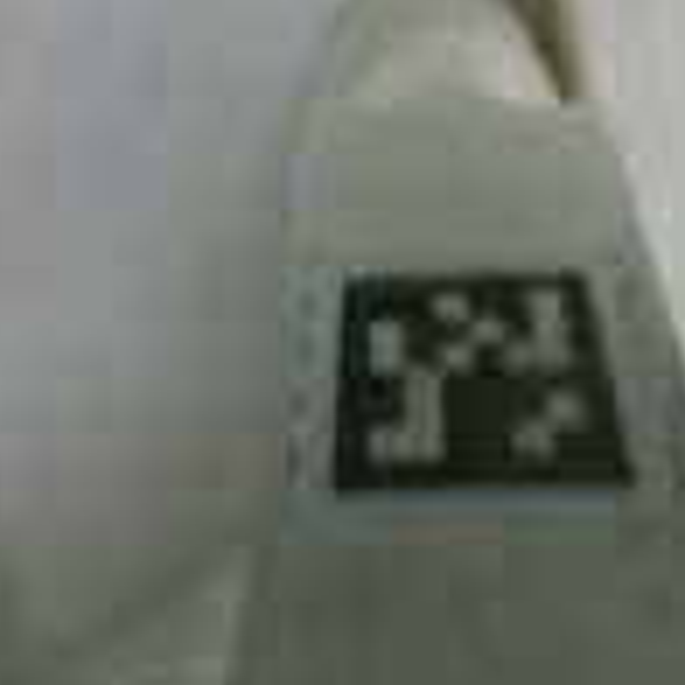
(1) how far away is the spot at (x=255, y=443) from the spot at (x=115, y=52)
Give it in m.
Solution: 0.037m
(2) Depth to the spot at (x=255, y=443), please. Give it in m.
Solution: 0.159m
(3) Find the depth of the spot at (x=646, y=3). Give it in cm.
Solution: 12.0cm
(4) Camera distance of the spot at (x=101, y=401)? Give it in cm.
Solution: 15.8cm
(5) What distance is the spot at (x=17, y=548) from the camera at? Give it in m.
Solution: 0.162m
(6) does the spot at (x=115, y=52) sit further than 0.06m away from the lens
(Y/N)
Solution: Y
